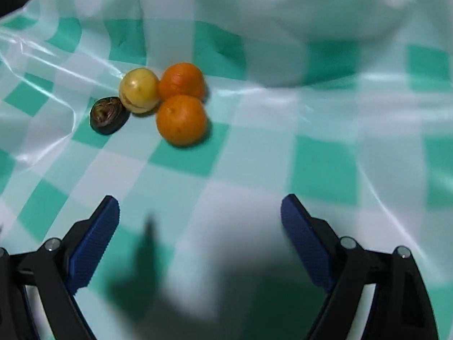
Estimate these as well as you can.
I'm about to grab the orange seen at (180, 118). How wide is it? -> Somewhere near 4.0 cm.
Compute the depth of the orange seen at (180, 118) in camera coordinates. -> Roughly 16.7 cm.
